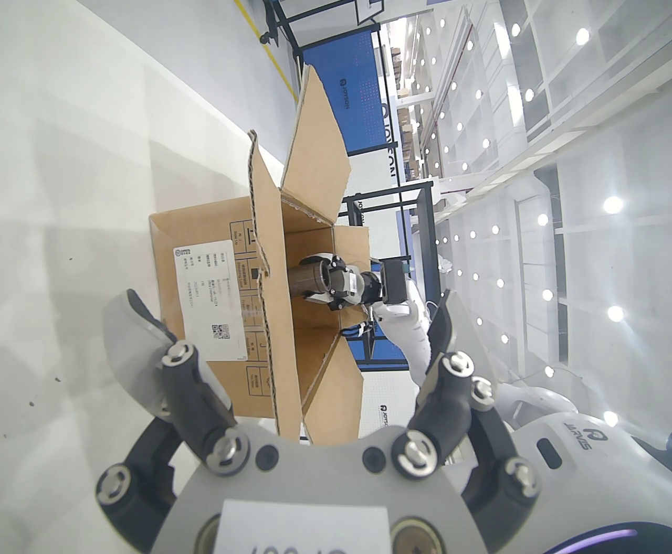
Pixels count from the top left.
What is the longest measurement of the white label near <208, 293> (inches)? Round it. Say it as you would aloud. Five inches.
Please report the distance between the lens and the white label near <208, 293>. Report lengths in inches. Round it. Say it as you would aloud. Ten inches.
